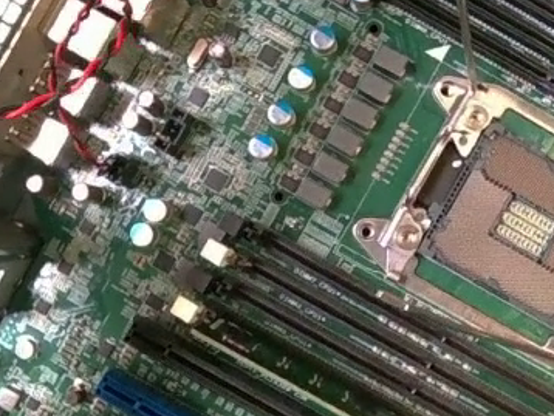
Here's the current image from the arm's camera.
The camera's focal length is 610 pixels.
- Pixel (x=14, y=404) is how far from the camera in cm? No need to be exact. Number only.
= 22
- Let me know the depth of pixel (x=395, y=373). Measure in cm. No need to be exact. Number only.
= 20
- how far between pixel (x=132, y=347) and pixel (x=423, y=195)
Measure in cm. No need to be exact. Number only.
= 11
- Less than 10 centimetres between the lens and pixel (x=545, y=206)? (Y/N)
= N
- What's the range from the camera to pixel (x=423, y=195) in cm? No need to be exact. Number only.
= 21
